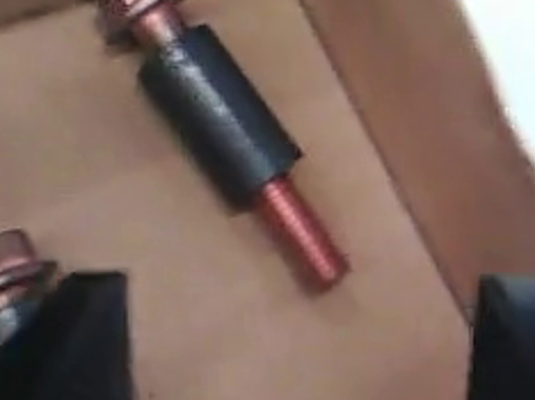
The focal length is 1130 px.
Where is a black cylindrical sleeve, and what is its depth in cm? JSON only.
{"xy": [195, 83], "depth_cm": 20.5}
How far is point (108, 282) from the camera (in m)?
0.112
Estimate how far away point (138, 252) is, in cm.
20.7
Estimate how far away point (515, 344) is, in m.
0.099
